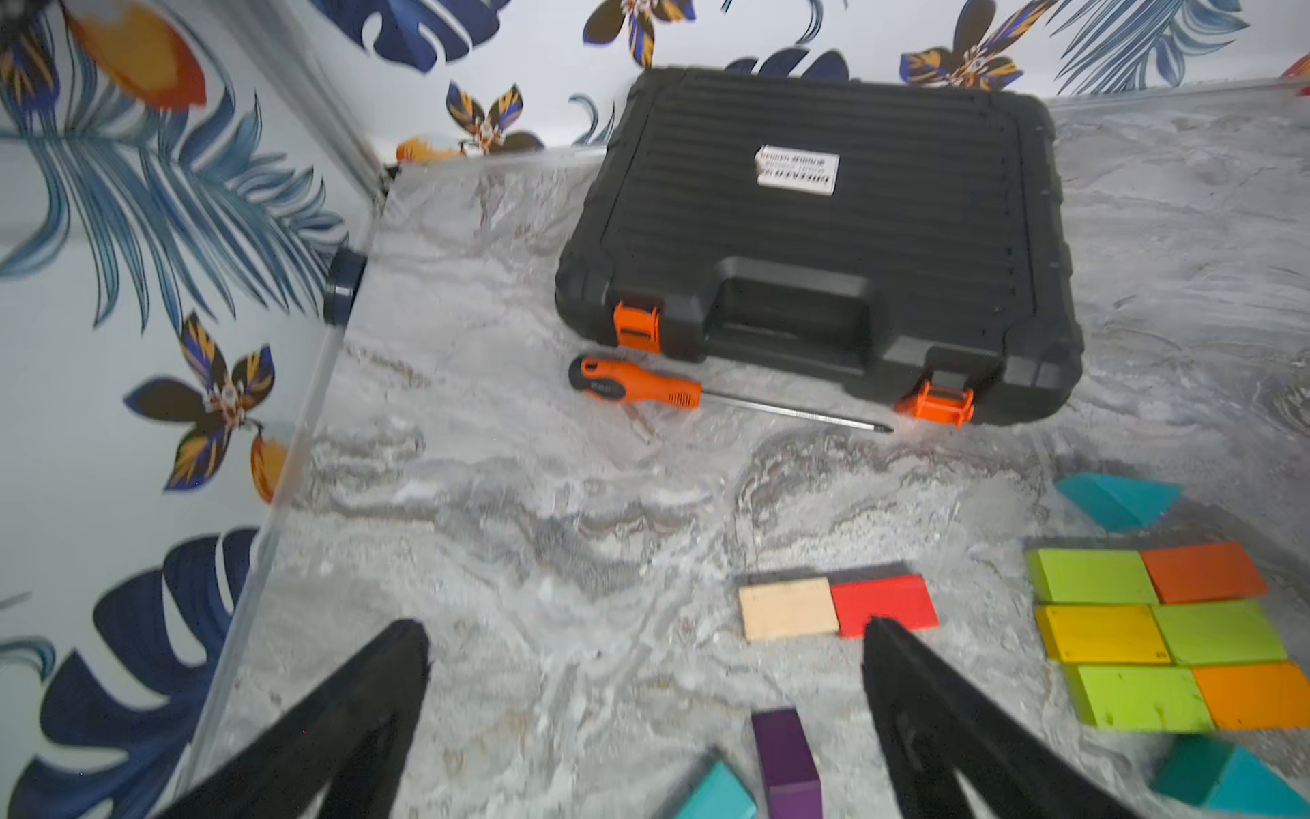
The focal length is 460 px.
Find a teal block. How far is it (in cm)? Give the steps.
Position in the image: (1126, 504)
Edges: (1112, 531), (1119, 477)
Apparent span = √((1119 − 1112)² + (531 − 477)²) = 54 px
Physical span ≈ 3.6 cm
Distance from the camera = focal length × physical span ÷ apparent span = 460 × 3.6 ÷ 54 = 30.7 cm
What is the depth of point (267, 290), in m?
0.433
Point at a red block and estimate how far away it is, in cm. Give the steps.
Position in the image: (894, 598)
Edges: (836, 613), (930, 599)
Apparent span = √((930 − 836)² + (613 − 599)²) = 95 px
Physical span ≈ 6.0 cm
Distance from the camera = focal length × physical span ÷ apparent span = 460 × 6.0 ÷ 95 = 29.1 cm
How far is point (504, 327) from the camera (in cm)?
43.7
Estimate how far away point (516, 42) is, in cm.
47.3
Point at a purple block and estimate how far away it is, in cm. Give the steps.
Position in the image: (793, 789)
Edges: (762, 770), (813, 761)
Apparent span = √((813 − 762)² + (770 − 761)²) = 52 px
Physical span ≈ 2.9 cm
Distance from the camera = focal length × physical span ÷ apparent span = 460 × 2.9 ÷ 52 = 25.7 cm
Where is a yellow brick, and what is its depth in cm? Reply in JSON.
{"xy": [1085, 633], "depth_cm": 27.7}
